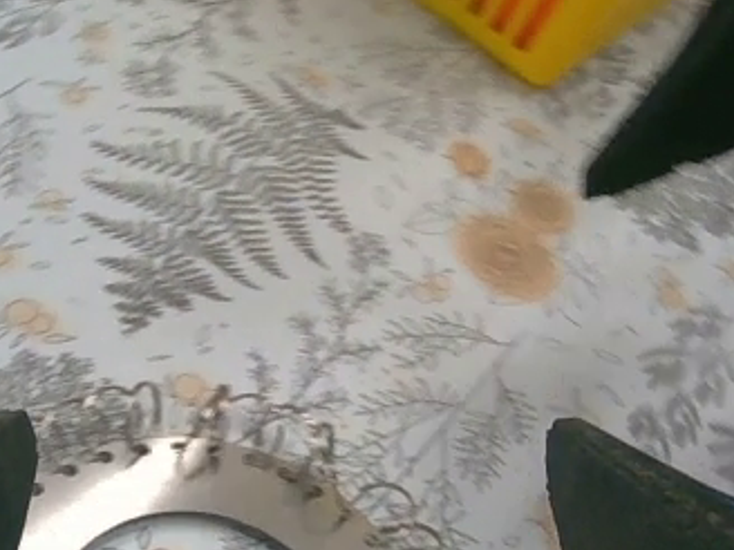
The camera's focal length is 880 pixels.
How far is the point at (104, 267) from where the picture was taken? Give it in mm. 301 millimeters
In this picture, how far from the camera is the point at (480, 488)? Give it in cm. 29.7 centimeters
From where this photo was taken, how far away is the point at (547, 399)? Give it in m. 0.331 meters
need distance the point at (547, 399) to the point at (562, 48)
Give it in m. 0.181 meters
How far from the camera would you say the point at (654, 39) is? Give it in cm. 53.0 centimeters
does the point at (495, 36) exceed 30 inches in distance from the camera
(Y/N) N
